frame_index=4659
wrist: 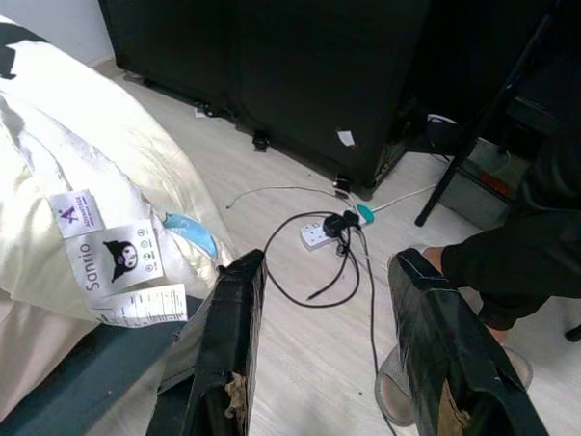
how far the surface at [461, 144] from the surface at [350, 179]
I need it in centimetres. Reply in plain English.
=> It comes to 38.2 cm.
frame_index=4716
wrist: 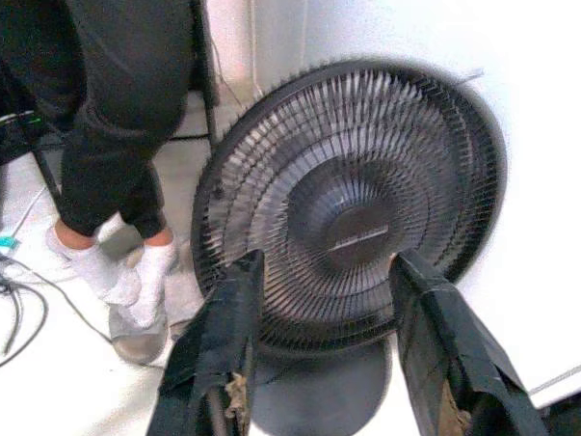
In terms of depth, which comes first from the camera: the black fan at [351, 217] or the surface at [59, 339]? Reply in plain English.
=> Closer: the black fan at [351, 217]
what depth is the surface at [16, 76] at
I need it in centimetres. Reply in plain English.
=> Depth: 53.3 cm.
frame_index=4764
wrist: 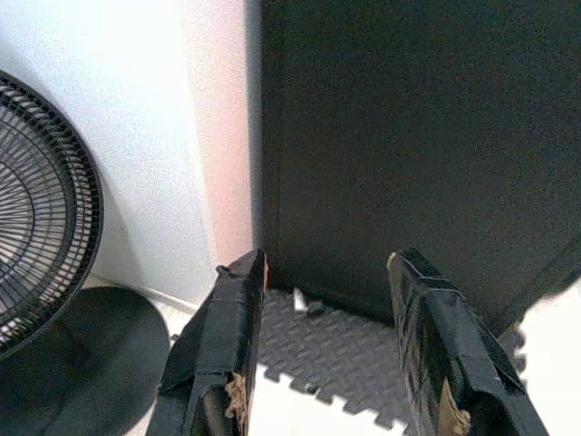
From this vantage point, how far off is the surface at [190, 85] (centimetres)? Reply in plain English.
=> 38.9 cm from the camera.
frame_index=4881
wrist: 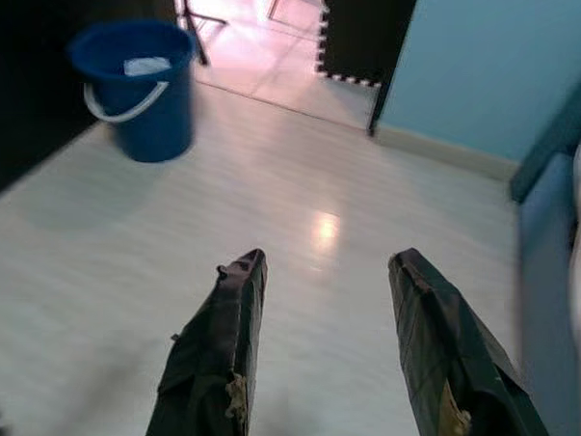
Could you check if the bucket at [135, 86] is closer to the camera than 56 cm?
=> No
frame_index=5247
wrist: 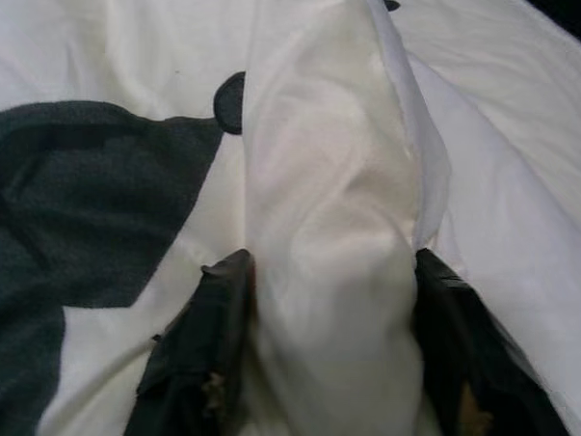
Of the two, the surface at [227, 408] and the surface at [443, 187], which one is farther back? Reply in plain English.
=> The surface at [443, 187].
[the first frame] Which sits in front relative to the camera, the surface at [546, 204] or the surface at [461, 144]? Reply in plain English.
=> Going with the surface at [546, 204].
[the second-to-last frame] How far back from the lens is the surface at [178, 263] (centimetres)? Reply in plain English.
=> It's 86.8 cm away.
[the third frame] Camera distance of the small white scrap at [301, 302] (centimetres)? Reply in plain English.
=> 81.8 cm or so.
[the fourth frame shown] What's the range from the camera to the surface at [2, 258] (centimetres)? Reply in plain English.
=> Roughly 86.3 cm.
